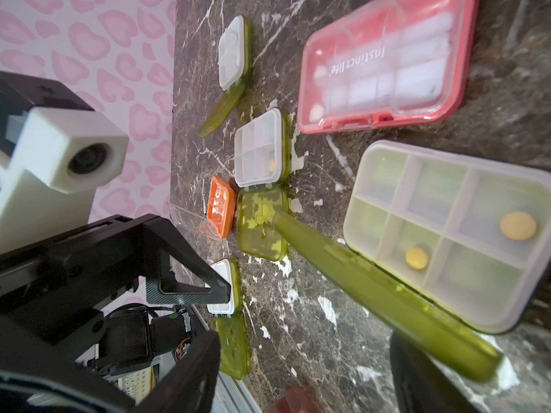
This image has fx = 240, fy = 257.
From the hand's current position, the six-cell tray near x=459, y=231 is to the right.
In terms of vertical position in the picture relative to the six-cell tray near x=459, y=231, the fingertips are further down.
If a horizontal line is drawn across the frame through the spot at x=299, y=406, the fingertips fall above it.
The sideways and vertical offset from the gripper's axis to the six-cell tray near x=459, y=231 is 7.2 centimeters right and 3.1 centimeters up.
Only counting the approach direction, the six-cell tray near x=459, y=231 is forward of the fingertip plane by 3.1 centimeters.
